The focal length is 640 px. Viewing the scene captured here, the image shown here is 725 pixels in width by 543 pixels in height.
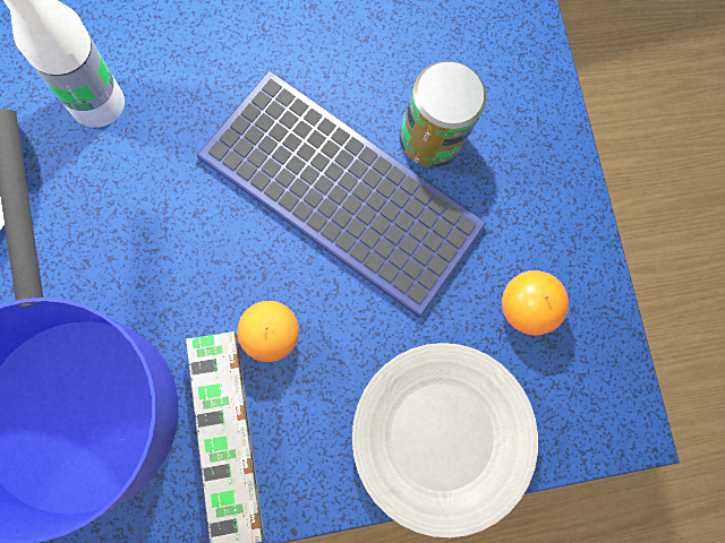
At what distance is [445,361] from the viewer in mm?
672

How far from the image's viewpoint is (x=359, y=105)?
2.433 ft

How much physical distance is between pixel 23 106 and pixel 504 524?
1.149m

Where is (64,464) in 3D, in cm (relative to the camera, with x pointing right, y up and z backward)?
(-29.3, -19.0, -63.0)

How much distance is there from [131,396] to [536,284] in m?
0.425

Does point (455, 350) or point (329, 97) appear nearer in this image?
point (455, 350)

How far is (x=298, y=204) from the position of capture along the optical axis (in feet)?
2.283

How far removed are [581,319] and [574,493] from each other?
788mm

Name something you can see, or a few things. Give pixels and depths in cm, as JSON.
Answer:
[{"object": "plate", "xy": [445, 440], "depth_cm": 66.6}, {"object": "keyboard", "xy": [342, 192], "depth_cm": 70.0}, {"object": "box", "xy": [224, 439], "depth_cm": 61.7}, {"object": "can", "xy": [442, 112], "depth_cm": 62.8}]

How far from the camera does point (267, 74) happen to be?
0.725m

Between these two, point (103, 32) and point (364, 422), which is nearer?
point (364, 422)

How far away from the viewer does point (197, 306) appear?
0.678 metres

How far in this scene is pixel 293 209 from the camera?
694 millimetres

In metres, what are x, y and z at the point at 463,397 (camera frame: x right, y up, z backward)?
(0.107, -0.133, -0.676)

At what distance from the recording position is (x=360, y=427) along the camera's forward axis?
2.118ft

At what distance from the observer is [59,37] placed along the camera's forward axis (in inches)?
22.17

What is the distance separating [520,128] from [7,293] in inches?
23.30

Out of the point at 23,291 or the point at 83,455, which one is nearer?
the point at 23,291
